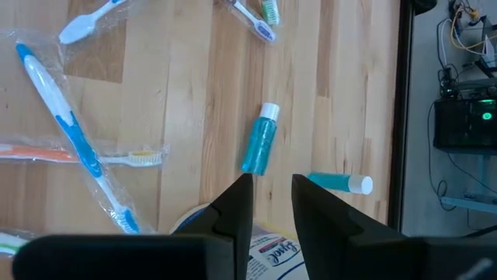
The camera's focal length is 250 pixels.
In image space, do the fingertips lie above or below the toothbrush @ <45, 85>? Below.
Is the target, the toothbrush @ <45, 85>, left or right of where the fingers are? Left.
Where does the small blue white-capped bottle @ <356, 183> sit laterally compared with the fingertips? Right: 12 centimetres.
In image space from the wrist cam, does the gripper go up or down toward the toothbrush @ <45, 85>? Up.
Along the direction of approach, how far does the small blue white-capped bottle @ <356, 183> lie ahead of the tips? 18 centimetres.
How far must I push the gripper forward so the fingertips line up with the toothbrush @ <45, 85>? 11 centimetres.
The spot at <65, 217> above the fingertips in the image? No.
